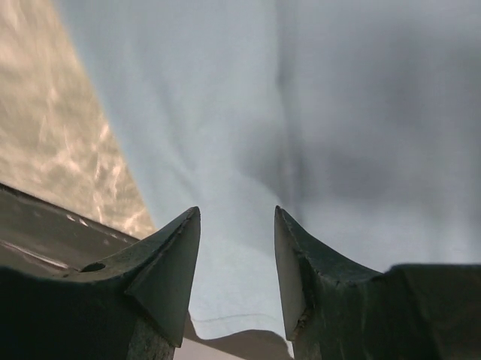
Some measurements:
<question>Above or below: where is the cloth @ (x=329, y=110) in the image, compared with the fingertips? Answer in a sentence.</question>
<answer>In the image, the cloth @ (x=329, y=110) is above the fingertips.</answer>
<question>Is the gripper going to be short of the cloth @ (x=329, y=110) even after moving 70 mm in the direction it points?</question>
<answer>No</answer>
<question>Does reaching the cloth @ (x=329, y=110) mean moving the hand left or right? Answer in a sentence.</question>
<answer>To line up with the cloth @ (x=329, y=110), the gripper must shift right.</answer>
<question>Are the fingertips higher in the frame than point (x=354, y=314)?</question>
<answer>Yes.</answer>
